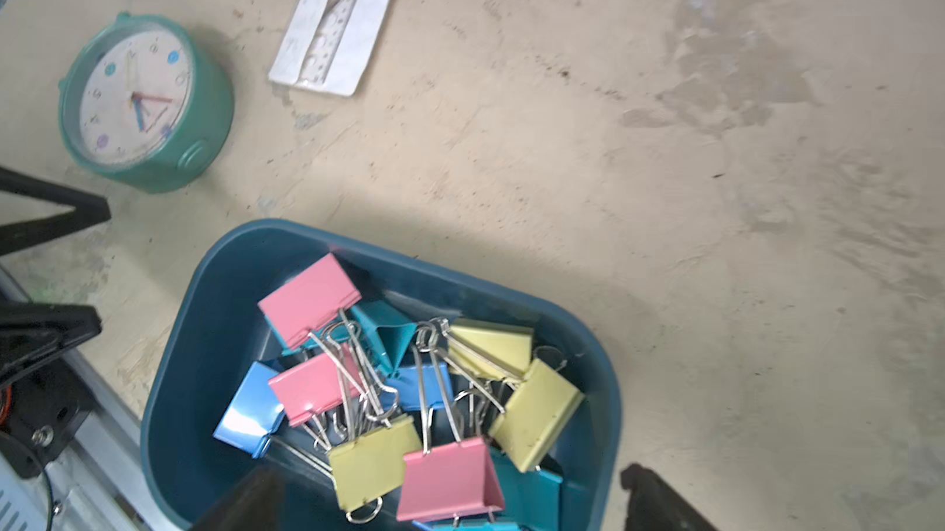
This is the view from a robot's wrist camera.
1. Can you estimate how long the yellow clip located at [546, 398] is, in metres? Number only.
0.052
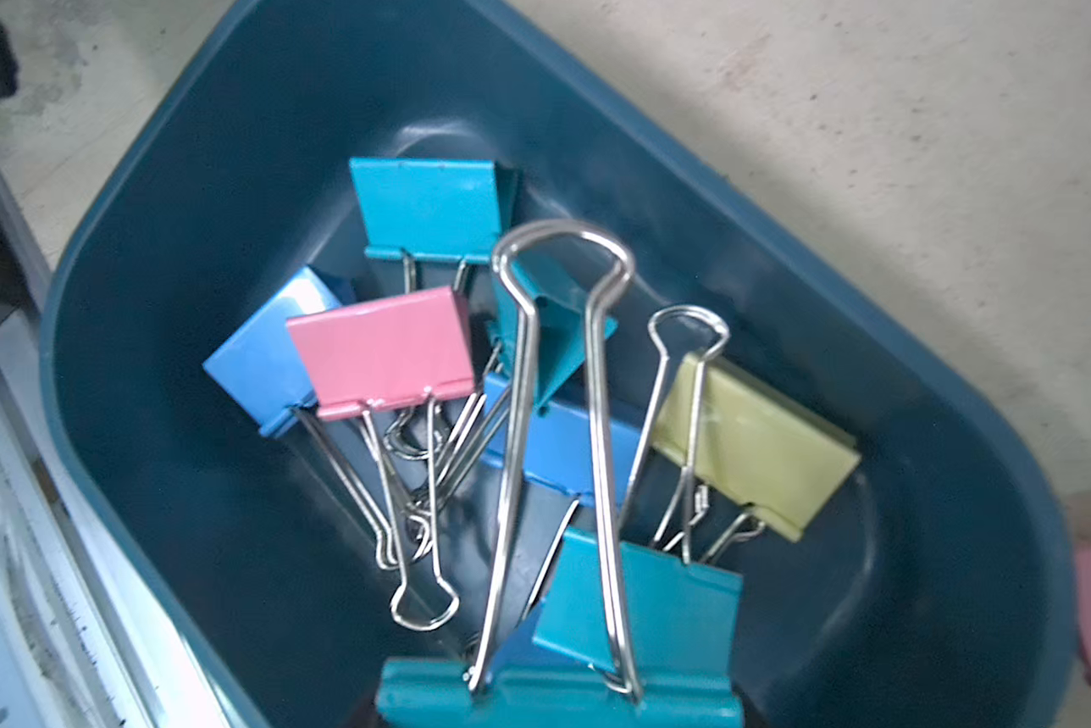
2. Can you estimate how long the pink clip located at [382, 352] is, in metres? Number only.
0.051
